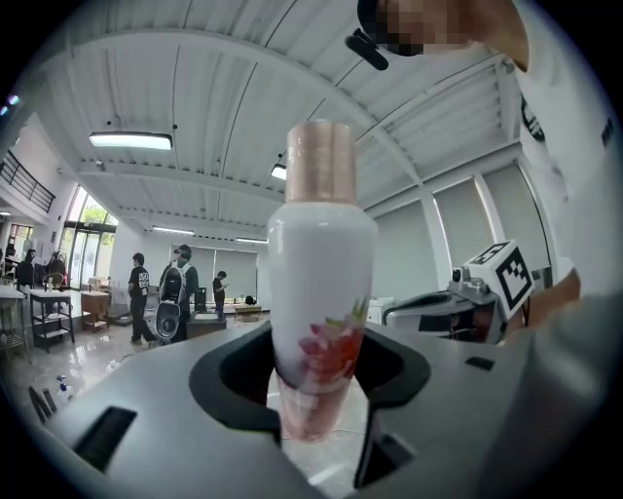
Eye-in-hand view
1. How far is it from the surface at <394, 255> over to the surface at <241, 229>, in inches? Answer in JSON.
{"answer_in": 160.0}
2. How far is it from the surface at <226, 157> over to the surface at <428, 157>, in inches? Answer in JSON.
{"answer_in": 121.2}
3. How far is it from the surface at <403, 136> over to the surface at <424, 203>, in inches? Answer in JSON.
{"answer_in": 52.4}
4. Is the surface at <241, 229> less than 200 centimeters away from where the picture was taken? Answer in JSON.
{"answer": false}
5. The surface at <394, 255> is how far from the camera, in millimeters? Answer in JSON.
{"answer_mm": 2864}
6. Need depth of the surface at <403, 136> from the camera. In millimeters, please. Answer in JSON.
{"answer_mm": 1469}
